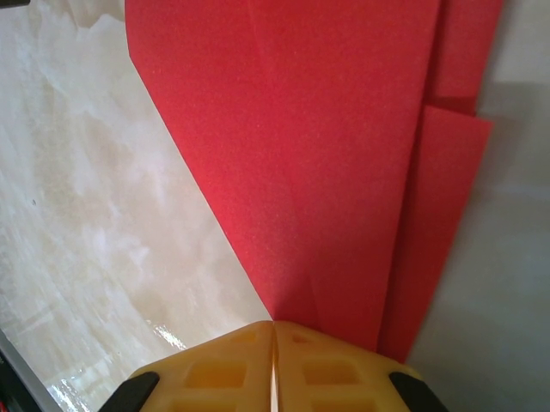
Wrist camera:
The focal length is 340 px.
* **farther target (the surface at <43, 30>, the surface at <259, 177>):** the surface at <43, 30>
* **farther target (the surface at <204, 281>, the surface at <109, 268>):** the surface at <109, 268>
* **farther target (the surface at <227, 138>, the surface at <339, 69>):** the surface at <227, 138>
